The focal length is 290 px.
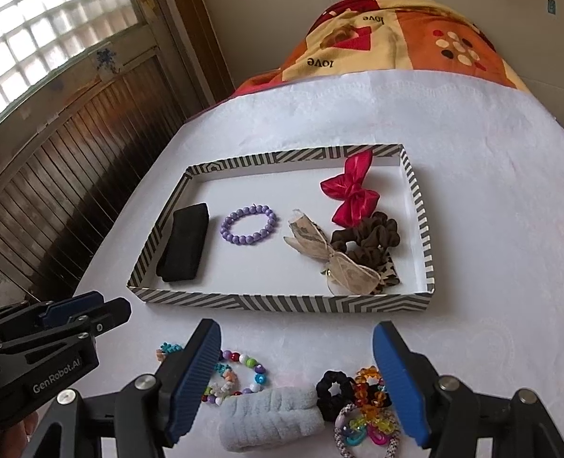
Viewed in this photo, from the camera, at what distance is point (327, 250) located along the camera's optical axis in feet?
0.914

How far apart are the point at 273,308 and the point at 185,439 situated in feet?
0.526

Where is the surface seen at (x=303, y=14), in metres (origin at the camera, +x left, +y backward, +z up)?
(-0.052, -0.660, 0.621)

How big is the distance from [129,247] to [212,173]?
0.176 meters

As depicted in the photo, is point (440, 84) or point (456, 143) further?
point (440, 84)

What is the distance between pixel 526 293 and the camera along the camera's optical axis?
21.4 cm

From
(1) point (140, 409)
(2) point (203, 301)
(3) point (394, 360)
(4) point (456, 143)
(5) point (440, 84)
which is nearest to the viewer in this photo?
(1) point (140, 409)

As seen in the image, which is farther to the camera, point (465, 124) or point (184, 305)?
point (465, 124)

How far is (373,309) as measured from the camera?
24.6cm

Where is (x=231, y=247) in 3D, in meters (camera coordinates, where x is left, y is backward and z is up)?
(0.062, -0.349, -0.023)

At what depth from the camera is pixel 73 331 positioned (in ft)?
0.402

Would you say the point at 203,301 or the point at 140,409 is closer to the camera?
the point at 140,409

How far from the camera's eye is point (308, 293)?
0.930ft

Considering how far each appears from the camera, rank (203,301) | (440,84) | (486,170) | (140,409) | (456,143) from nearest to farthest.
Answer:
(140,409) < (203,301) < (486,170) < (456,143) < (440,84)

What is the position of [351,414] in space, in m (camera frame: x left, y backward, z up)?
(-0.054, -0.189, -0.147)

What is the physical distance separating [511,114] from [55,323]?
0.672m

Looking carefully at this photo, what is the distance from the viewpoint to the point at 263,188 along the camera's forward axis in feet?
1.347

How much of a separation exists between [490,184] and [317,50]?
45.4cm

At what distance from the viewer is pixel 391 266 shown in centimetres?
27.4

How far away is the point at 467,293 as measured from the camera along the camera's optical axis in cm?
23.7

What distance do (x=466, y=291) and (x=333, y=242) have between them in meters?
0.149

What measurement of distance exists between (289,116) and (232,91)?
1.729 feet

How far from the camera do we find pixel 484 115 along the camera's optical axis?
38.0 centimetres
